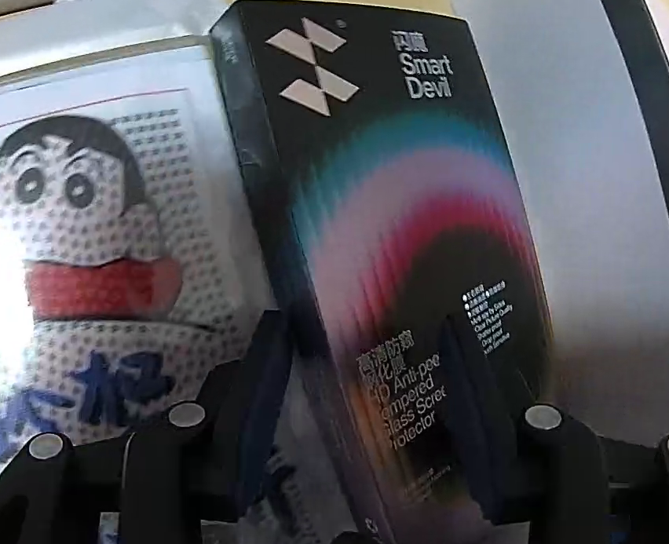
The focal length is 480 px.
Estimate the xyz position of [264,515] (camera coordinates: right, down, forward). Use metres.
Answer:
(-0.021, 0.072, 0.128)

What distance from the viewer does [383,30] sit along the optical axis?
0.137m

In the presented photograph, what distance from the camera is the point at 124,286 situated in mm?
111

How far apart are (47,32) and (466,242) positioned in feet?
0.471

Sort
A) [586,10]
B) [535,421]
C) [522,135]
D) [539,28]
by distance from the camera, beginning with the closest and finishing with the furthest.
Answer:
1. [535,421]
2. [586,10]
3. [539,28]
4. [522,135]

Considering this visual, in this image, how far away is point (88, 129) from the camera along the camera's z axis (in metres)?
0.104

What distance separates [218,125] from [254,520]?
112mm

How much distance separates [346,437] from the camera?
0.420 feet

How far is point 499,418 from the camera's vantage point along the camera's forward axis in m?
0.085

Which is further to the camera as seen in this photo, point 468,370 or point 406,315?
point 406,315

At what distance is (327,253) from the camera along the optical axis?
0.402 feet

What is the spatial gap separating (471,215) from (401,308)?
0.043 m

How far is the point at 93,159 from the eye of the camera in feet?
0.346

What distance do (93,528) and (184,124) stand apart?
0.097 metres

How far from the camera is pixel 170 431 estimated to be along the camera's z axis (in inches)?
3.18

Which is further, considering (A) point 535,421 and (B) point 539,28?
(B) point 539,28

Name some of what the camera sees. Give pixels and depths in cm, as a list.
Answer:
- box [641, 21]: 12.1 cm

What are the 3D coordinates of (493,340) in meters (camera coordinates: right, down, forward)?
(0.053, 0.024, 0.155)
